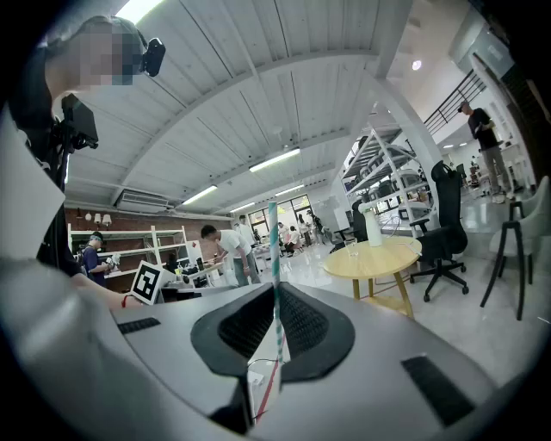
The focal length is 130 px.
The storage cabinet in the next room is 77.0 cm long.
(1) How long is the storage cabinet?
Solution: 77.0 cm
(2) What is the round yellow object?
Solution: It is a small table with a light wooden look.
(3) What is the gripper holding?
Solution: It appears to be holding a thin, upright stick with teal and white stripes.
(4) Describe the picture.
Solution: A wide fisheye view from a gripper shows a bright workshop with several people, shelves, office chairs and a small round table under a white curved-beam ceiling.
(5) Which one is farther, camera-wise: the worktop near (379, 257) or the spot near (352, 247)?
Solution: The spot near (352, 247)
